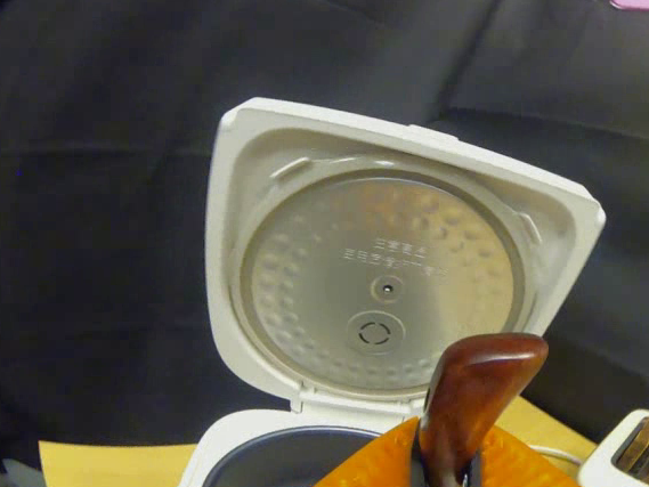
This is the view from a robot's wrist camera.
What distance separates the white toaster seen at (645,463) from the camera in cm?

The white toaster seen at (645,463) sits 18.7 cm from the camera.

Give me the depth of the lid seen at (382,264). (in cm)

The distance from the camera to the lid seen at (382,264) is 23.2 cm.

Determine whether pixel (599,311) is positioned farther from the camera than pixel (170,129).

No

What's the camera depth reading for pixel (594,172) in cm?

Pixel (594,172) has a depth from the camera of 49.0 cm.

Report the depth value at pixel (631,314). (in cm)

Pixel (631,314) has a depth from the camera of 41.9 cm.

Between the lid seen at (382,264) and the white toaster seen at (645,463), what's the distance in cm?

The 3D distance between the lid seen at (382,264) and the white toaster seen at (645,463) comes to 34.9 cm.

